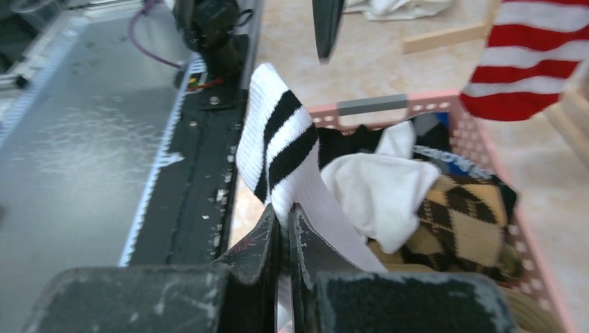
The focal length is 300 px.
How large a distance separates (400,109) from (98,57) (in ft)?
2.193

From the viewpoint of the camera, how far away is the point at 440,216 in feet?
0.789

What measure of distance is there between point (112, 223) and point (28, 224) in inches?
5.67

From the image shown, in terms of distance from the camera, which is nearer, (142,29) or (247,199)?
(247,199)

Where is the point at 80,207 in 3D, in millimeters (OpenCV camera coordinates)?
(-318, 58, 440)

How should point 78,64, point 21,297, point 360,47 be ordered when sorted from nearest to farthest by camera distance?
1. point 21,297
2. point 360,47
3. point 78,64

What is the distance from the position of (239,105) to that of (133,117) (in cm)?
19.6

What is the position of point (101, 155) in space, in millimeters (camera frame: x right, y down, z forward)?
(-320, -23, 492)

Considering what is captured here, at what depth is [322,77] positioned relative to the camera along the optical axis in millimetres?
505

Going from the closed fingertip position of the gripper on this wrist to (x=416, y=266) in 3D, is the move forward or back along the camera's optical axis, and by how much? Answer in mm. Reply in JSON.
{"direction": "forward", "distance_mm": 115}

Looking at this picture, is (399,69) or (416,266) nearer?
(416,266)

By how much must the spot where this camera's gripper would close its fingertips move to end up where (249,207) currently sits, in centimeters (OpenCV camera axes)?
(-5.5, 3.0, 24.8)

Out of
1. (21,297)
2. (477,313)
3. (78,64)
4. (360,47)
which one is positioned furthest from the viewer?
(78,64)

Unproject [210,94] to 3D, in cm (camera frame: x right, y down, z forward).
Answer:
(-14.5, -12.8, 51.8)

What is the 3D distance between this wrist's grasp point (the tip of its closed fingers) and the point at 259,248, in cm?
6.0

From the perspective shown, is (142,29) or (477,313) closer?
(477,313)

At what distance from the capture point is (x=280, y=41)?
58.1 cm

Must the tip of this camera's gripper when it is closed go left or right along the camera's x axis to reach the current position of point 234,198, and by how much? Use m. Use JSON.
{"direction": "left", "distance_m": 0.078}

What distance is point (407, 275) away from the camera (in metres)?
0.033

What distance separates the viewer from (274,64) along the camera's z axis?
548 millimetres

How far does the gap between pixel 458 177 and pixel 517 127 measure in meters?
0.214

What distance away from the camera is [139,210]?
0.419 m

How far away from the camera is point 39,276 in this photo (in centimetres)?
39.2

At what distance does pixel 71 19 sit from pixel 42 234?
0.659 meters

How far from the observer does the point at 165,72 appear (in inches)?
23.11

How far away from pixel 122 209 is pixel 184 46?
0.373 meters

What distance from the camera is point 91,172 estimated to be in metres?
0.475
